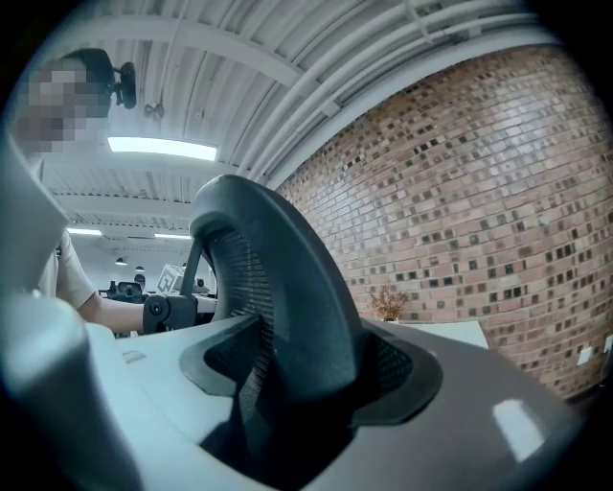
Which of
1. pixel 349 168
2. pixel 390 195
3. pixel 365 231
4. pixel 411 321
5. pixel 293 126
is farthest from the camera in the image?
pixel 293 126

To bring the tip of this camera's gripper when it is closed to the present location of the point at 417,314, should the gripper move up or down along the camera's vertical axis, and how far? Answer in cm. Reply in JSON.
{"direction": "down", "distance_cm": 34.4}

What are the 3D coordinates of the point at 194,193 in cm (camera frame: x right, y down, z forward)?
(-228.7, -104.5, 241.8)

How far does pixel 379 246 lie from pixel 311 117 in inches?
51.02

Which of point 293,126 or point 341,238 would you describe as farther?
point 293,126

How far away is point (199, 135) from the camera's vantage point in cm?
135.4

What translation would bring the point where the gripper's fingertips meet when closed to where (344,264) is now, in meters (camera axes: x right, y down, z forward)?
(0.285, 0.095, 0.959)

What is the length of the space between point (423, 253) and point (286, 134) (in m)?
1.626

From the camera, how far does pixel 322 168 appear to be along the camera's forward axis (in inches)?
51.14

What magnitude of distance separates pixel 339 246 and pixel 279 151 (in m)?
1.268

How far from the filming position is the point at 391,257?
2.669 ft

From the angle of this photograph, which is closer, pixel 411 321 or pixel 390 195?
pixel 411 321

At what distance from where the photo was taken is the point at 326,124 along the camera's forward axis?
1.269m

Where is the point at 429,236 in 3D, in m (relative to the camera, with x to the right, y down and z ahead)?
(0.668, -0.045, 0.654)

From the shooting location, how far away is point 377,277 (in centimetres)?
86.9

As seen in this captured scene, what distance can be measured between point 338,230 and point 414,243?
0.556 metres

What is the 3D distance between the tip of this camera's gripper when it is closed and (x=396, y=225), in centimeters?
90.0

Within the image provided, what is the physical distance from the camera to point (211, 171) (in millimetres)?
1854

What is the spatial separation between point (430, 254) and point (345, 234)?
590mm

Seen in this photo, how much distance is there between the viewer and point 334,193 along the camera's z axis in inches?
46.12

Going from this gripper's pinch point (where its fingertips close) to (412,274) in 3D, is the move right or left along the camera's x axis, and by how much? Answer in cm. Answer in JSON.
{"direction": "right", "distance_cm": 60.5}

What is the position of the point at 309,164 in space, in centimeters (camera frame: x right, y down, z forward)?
(2.5, -85.9, 143.4)

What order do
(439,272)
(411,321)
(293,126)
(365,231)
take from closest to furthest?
(439,272)
(411,321)
(365,231)
(293,126)

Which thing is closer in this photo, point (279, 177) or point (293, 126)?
point (293, 126)

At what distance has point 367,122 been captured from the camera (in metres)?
0.935

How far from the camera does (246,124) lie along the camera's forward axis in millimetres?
1405

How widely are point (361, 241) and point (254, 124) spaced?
1.852 metres
